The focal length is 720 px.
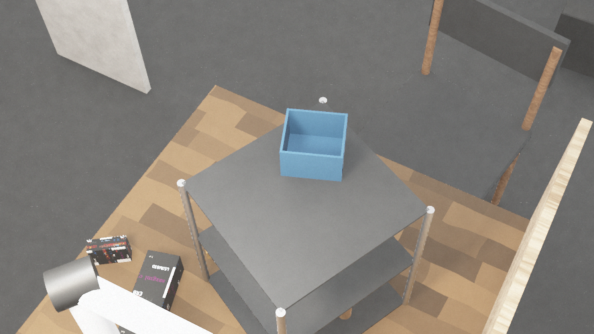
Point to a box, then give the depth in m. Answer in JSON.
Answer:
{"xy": [109, 250], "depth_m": 1.538}

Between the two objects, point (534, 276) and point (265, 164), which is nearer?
point (265, 164)

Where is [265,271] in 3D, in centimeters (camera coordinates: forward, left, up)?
(115.0, 5.0, -16.7)

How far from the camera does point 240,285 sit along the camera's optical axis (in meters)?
1.34

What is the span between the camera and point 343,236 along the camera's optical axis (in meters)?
1.18

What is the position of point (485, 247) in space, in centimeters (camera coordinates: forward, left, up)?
(159.8, -41.8, -17.9)

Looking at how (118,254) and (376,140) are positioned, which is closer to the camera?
(118,254)

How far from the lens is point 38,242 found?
2.61m

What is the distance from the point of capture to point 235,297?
1.53 meters

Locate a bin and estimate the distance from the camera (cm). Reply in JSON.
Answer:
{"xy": [313, 140], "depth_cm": 129.1}

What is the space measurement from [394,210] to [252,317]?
1.506 ft

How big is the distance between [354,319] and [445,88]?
1.13m

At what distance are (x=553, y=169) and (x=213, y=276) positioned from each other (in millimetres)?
1687

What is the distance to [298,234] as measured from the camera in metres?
1.19

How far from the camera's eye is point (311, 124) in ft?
4.17

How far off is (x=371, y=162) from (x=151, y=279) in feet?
1.79

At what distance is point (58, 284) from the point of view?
957 mm

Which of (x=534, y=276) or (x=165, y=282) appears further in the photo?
(x=534, y=276)

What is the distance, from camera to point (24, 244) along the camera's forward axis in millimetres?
2603
